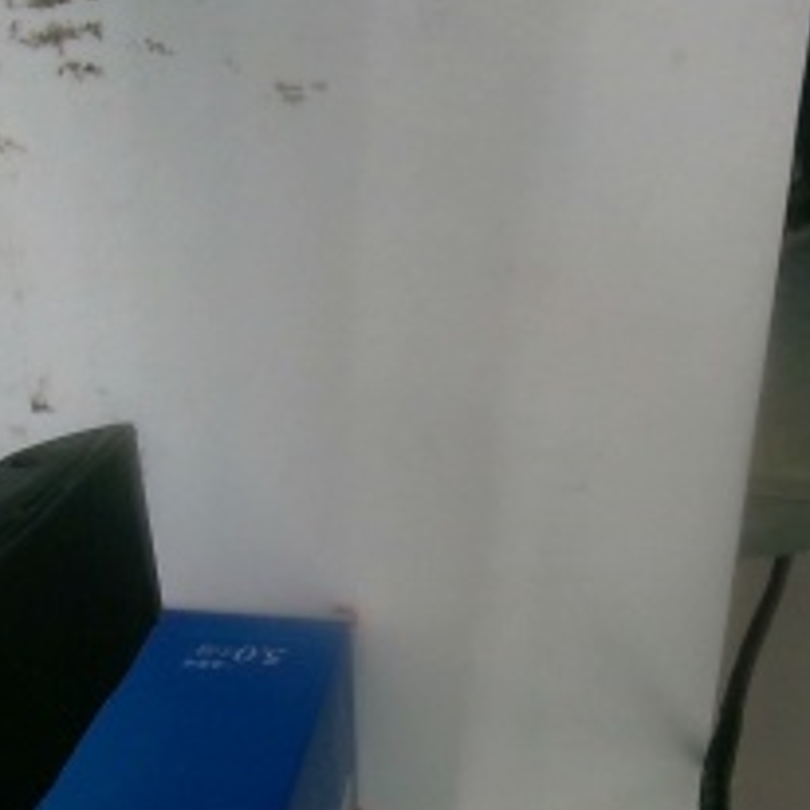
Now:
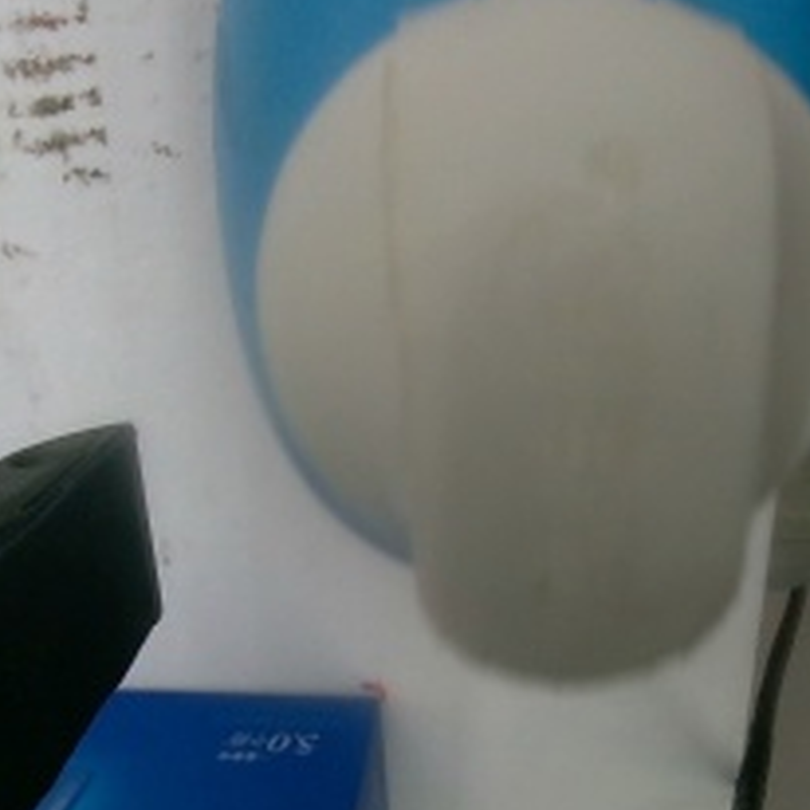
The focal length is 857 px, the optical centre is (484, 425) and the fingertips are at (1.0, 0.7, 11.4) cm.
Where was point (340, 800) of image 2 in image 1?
[298, 725]
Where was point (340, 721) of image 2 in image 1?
[309, 639]
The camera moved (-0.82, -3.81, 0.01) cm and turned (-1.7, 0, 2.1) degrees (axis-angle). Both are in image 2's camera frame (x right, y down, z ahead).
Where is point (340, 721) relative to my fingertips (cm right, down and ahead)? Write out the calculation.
In image 1: (309, 639)
Lens distortion: small
Without the rotation = (309, 639) rotated by (1.7, 0, -2.1) degrees = (318, 618)
Parallax in y = 618 - 721 = -103 px
Pixels from centre = 618 - 425 = 193 px
Depth = (focal length × move down - pixels from centre × move ahead) / parallax = (857 × (-3.81) - 193 × 0.01) / (-103) = (-3265.17 - 1.93) / (-103) = -3267.1 / (-103) = 31.7 cm
Right of the camera = (x - centre x) × depth / focal length = (340 - 484) × 31.7 / 857 = -5.3 cm
Down from the camera = (y - centre y) × depth / focal length = (721 - 425) × 31.7 / 857 = 10.9 cm
Offset = (right, down, depth) - fingertips = (-5.3, 10.9, 31.7) - (1.0, 0.7, 11.4) = (-6.3, 10.2, 20.3) cm
Between the fingers? no
